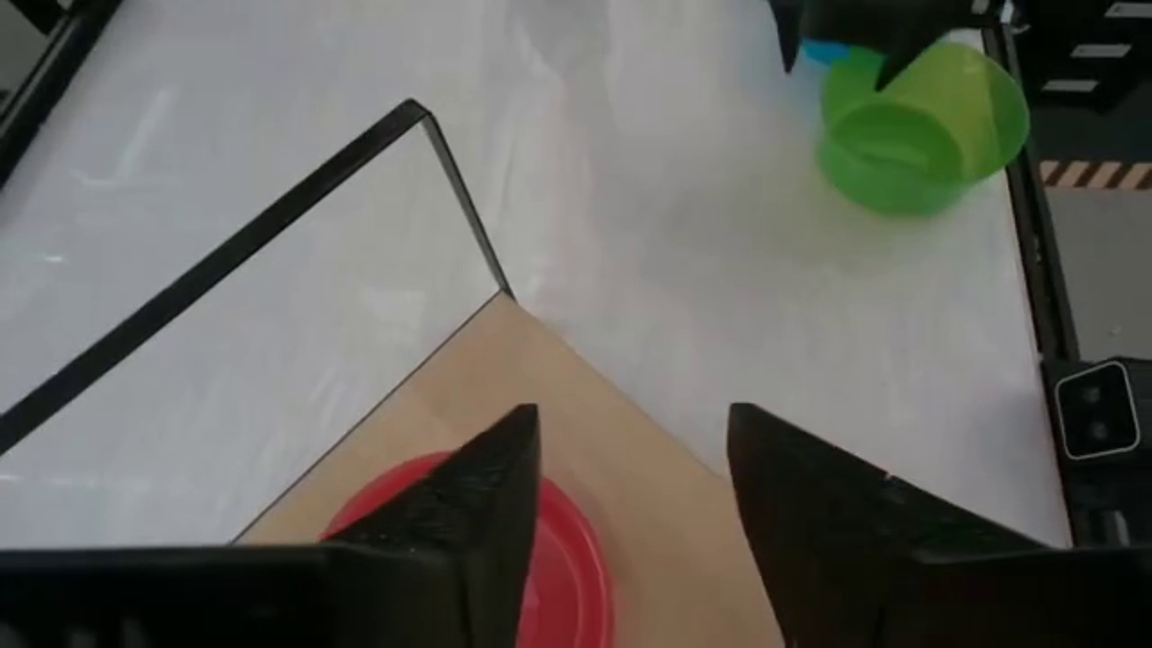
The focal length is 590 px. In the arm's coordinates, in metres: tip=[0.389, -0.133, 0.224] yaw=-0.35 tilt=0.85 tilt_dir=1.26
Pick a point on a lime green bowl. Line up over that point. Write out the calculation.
Lime green bowl: pixel (918, 137)
Going straight down, the gripper lands at: (621, 559)
Error right in the image ≈ 0.212 m
Error up in the image ≈ 0.272 m
Image right, in the arm's axes = (cos(yaw), sin(yaw)) = (cos(-0.35), sin(-0.35)) = (0.939, -0.343)
Image up, in the arm's axes = (-sin(yaw), cos(yaw)) = (0.343, 0.939)
Move = error right × image right + error up × image up = 0.212 × (0.939, -0.343) + 0.272 × (0.343, 0.939) = (0.292, 0.183) m
New position = tip + move = (0.389, -0.133) + (0.292, 0.183) = (0.681, 0.050) m
Length of the move = √(0.292² + 0.183²) = 0.345 m
Lined up already (within 0.02 m)? 0.345 ≥ 0.02, so no
